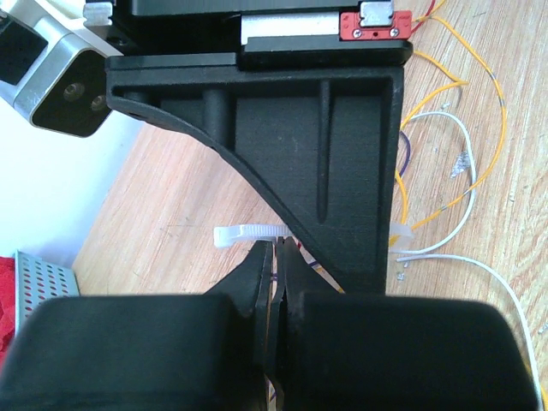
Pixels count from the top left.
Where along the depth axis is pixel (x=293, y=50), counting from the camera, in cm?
About 9.7 cm from the camera.

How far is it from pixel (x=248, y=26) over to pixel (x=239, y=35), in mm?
Just about 11 mm.

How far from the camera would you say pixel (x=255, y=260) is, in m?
Estimated at 0.109 m.

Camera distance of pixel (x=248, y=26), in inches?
Depth: 3.9 in.

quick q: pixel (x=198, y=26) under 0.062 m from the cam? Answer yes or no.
No

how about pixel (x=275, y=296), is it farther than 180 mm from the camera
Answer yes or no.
No

